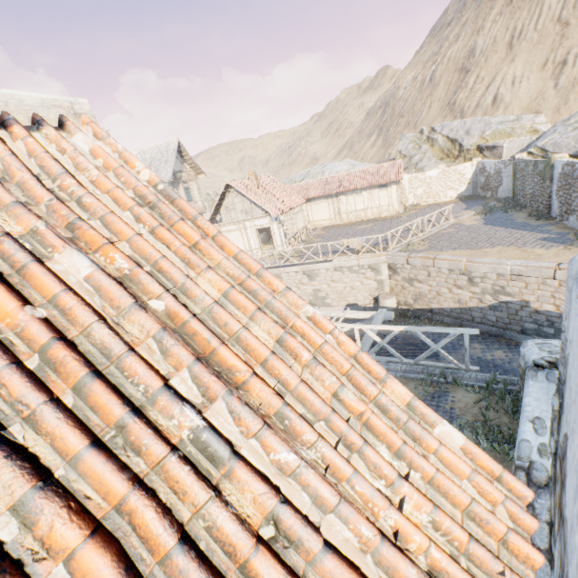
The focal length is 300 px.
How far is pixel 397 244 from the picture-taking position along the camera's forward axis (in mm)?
17745

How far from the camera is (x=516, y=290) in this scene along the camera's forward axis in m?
12.5

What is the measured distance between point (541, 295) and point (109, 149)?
48.0 ft

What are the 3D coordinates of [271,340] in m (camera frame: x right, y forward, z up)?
(-0.11, 1.83, -0.31)

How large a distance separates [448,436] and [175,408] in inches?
66.0

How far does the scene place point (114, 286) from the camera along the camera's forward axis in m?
1.52

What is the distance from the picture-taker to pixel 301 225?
86.4ft

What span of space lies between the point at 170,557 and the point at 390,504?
3.27 feet

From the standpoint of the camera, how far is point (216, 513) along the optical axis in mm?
1085

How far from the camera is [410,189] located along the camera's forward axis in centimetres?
2967

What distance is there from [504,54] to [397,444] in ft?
227

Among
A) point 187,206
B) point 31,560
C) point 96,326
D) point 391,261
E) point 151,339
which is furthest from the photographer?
point 391,261

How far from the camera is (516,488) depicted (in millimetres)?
1890

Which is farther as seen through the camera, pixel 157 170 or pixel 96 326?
pixel 157 170

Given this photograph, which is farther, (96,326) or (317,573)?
(96,326)

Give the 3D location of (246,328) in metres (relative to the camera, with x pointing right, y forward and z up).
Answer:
(-0.25, 1.77, -0.23)

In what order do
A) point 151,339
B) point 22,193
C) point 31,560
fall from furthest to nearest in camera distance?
point 22,193
point 151,339
point 31,560

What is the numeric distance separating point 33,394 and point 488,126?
123 ft

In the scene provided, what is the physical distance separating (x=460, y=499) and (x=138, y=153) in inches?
1181

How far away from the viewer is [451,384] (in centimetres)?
700

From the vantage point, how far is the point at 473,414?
6.12 meters

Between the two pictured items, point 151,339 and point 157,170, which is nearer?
point 151,339

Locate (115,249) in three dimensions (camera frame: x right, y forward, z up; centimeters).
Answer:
(-97, 169, 22)
